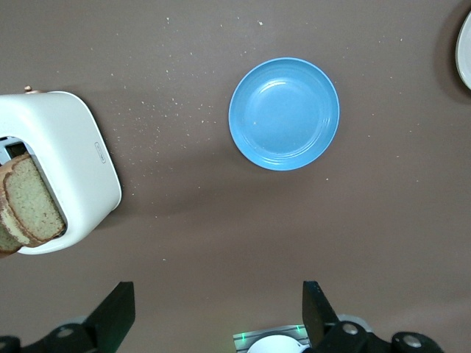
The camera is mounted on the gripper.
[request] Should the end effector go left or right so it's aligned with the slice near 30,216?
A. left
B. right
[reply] A
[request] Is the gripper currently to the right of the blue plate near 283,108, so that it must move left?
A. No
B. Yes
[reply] A
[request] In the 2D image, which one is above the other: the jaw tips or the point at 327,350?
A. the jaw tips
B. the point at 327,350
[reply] A
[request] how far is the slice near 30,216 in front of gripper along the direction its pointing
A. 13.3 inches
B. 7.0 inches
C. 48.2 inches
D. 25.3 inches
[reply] B
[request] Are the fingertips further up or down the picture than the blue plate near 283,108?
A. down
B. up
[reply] A
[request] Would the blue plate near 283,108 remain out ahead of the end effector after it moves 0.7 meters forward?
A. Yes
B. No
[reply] B
